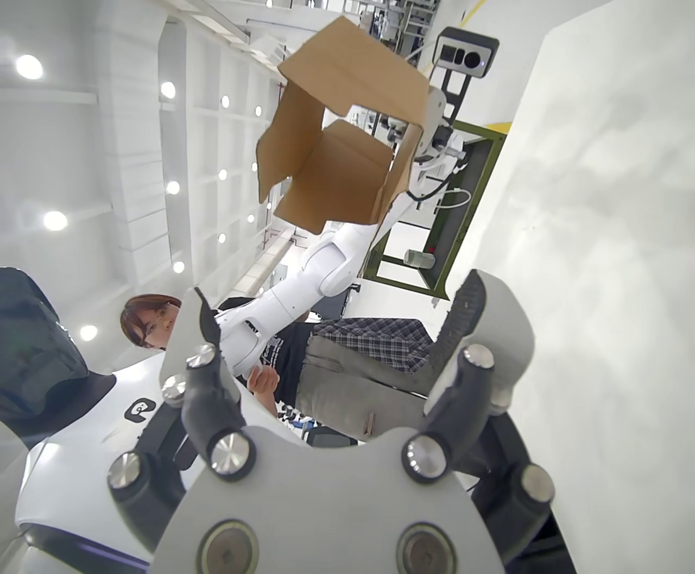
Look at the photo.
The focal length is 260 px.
What's the distance to the spot at [264, 259] from the camera position? Use m. Roughly is fine.
Answer: 7.2 m
What's the distance to the spot at [527, 7] from the camera position? Use m. Roughly is fine.
Answer: 1.6 m
What's the distance to the spot at [439, 314] from the camera position? Use m. Roughly is fine.
Answer: 2.3 m
